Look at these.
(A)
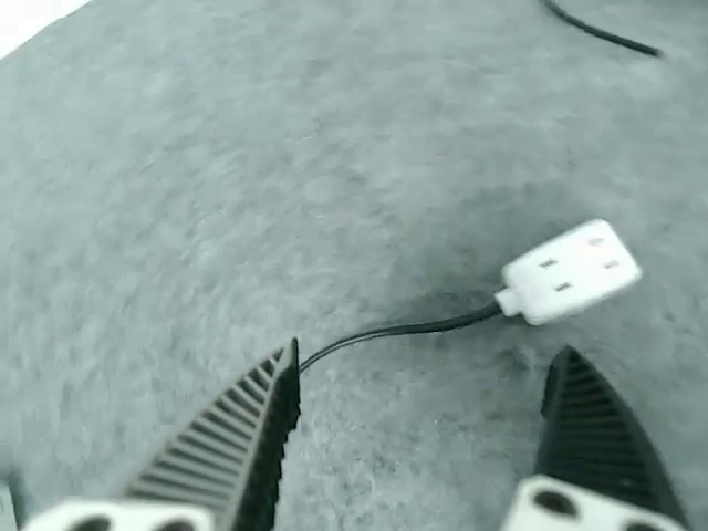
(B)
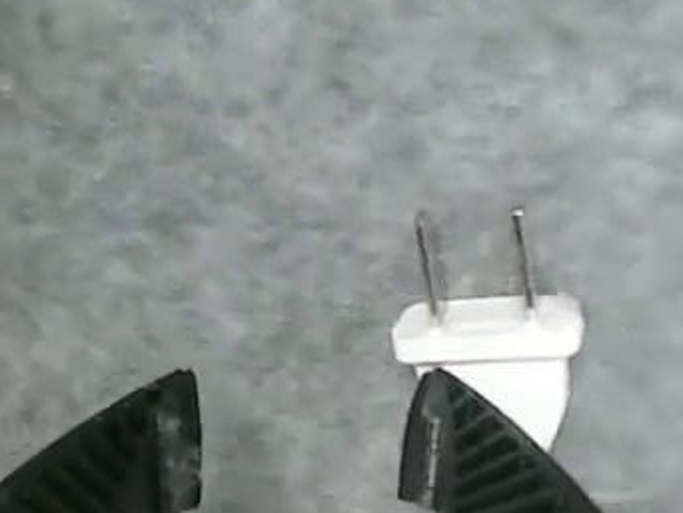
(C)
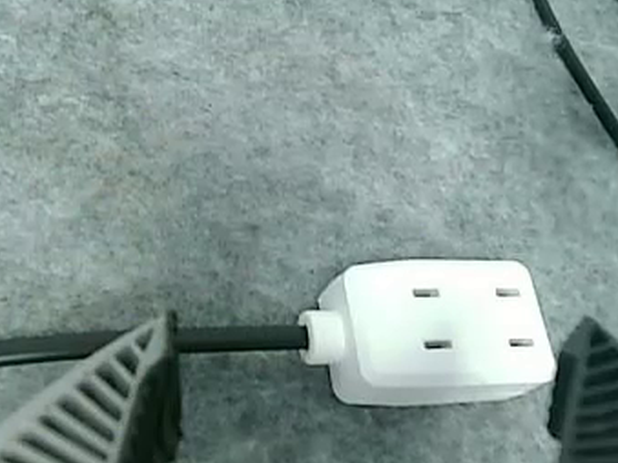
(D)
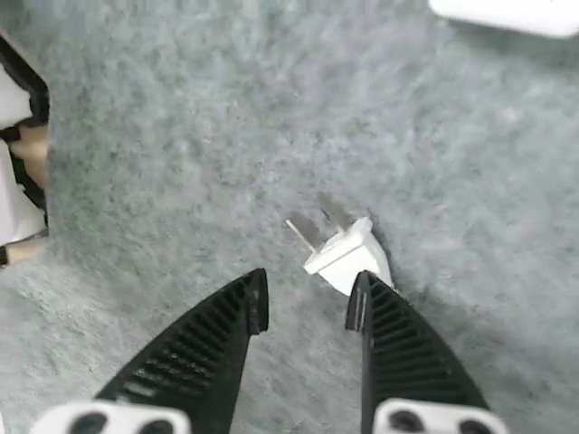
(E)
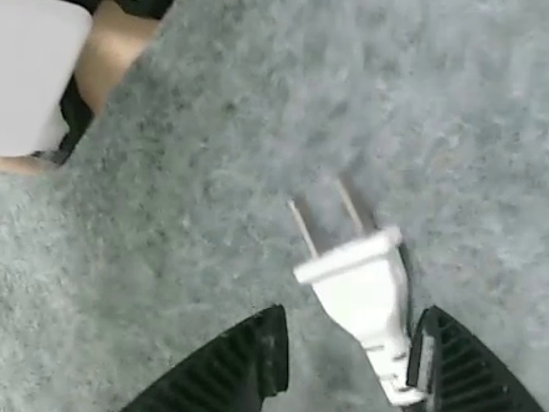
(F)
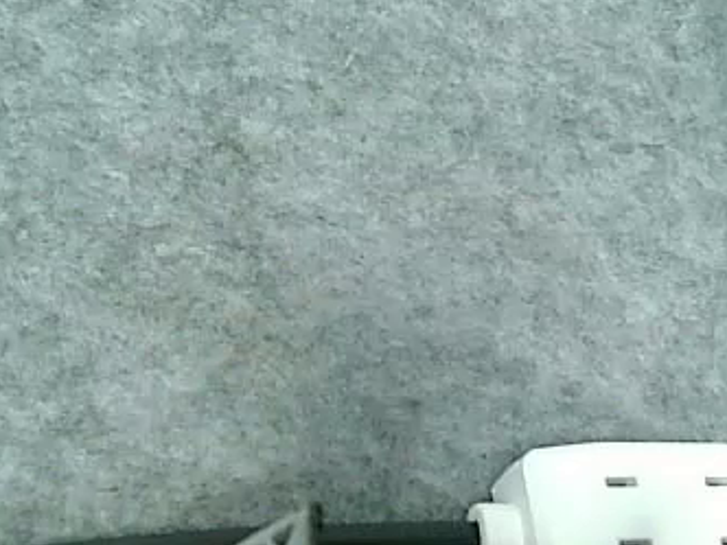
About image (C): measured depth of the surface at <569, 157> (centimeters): 24.5
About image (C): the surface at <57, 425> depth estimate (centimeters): 9.4
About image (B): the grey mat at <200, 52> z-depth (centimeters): 12.9
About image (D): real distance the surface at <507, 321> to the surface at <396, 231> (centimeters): 4.2
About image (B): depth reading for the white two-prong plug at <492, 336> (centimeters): 12.7
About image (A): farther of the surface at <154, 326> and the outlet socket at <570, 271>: surface at <154, 326>
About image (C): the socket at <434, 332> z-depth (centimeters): 18.1
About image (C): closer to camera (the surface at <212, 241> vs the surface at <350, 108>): surface at <212, 241>
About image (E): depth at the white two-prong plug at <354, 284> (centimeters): 12.6
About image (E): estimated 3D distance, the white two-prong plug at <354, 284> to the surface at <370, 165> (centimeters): 2.7
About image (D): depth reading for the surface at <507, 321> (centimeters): 12.3
